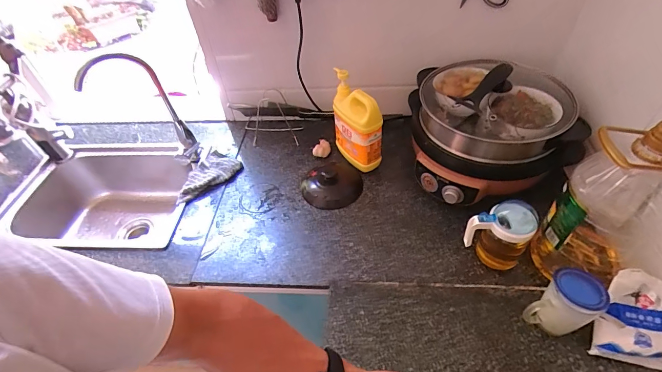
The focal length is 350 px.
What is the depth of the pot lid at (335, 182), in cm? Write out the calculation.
Opposite edges: (300, 185), (363, 185)
Physical size ≈ 16.7 cm
Size in the image = 363 - 300 = 63 px
Distance = focal length * physical size / size in the image = 350 * 16.7 / 63 = 92.8 cm
